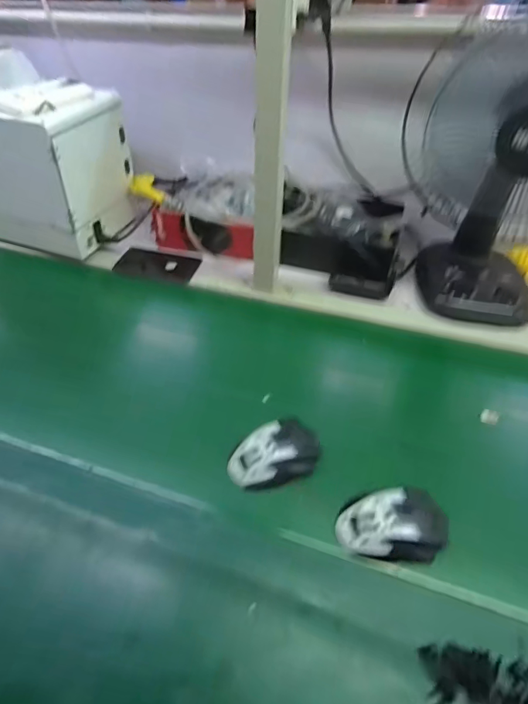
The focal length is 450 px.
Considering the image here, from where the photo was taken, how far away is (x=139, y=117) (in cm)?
95.7

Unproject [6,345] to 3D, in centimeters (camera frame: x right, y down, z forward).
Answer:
(-60.9, -1.9, 100.7)

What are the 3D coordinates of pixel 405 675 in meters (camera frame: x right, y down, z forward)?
(0.124, 0.287, 0.437)

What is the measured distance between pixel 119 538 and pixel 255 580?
154 millimetres

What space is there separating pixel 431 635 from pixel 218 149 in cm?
98.9

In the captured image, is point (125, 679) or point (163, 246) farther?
point (163, 246)

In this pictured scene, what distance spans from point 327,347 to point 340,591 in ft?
1.47

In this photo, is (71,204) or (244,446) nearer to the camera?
(244,446)

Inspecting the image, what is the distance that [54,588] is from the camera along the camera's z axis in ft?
1.50

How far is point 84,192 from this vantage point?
2.591 ft

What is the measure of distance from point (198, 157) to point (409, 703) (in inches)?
40.91

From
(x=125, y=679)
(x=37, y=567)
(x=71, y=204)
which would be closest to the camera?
(x=125, y=679)

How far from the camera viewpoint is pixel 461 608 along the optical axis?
49.7 centimetres

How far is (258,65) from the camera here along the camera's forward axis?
0.56 metres

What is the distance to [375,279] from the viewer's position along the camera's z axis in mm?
828

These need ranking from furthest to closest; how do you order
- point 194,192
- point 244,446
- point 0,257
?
point 0,257, point 194,192, point 244,446

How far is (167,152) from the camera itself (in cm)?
102.8

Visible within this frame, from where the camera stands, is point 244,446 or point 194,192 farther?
point 194,192

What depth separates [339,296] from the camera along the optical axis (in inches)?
32.87

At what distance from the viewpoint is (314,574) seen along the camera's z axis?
497mm

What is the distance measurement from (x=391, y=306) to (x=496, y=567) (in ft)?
1.47

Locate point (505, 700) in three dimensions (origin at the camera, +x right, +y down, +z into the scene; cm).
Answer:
(20.5, 29.7, 42.9)

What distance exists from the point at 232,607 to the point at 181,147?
947 millimetres
